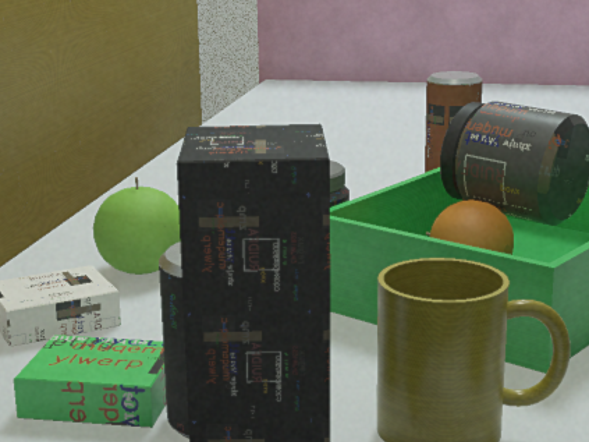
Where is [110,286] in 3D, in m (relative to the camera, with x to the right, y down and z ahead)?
(-0.139, 0.050, 0.838)

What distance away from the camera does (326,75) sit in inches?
72.52

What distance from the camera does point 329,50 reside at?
182.9cm

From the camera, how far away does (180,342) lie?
64.3cm

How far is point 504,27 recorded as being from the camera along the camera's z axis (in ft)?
5.768

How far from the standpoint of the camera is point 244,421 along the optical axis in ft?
1.750

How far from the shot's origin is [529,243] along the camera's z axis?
100.6cm

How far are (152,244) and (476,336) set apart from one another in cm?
36.6

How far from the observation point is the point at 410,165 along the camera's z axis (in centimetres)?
129.5

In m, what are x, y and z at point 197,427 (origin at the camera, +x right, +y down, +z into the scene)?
(-0.047, 0.099, 0.534)

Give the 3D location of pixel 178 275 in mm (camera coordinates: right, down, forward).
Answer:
(-66, 31, 630)

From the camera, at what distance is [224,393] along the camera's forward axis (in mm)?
529

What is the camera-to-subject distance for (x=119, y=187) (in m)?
1.221
